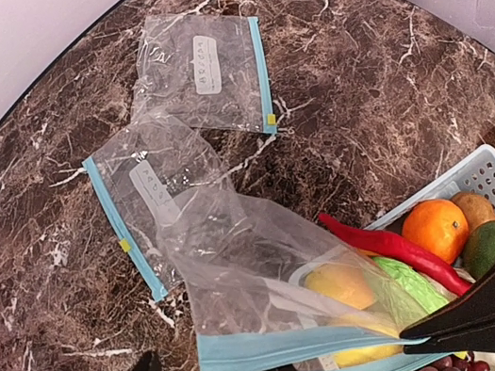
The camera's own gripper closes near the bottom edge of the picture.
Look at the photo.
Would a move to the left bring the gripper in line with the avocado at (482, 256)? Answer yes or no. No
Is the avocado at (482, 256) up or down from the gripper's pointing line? Move the gripper down.
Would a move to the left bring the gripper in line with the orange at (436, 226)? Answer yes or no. No
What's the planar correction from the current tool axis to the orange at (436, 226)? Move the gripper 22.1cm to the right and 4.8cm down.
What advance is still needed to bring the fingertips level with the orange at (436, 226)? 16.2cm in the pointing direction.
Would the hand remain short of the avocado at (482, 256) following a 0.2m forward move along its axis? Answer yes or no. No
